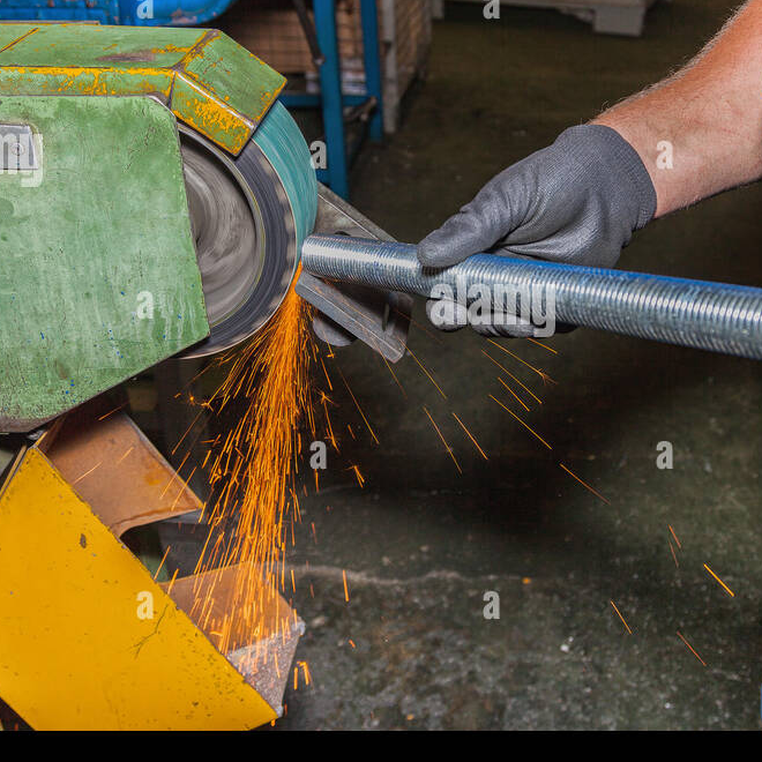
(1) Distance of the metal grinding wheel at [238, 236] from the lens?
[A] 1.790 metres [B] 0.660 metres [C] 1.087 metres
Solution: [B]
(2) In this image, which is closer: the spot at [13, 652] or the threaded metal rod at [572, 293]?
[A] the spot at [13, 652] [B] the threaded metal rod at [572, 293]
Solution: [B]
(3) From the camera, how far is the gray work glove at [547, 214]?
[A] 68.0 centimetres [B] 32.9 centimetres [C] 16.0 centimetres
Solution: [A]
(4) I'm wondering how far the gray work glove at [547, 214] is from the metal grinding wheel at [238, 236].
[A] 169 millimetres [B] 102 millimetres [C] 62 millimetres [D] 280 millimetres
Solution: [A]
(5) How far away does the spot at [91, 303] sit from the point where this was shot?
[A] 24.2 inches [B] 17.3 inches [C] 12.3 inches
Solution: [A]
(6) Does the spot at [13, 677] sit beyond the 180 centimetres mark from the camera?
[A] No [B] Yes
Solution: [A]
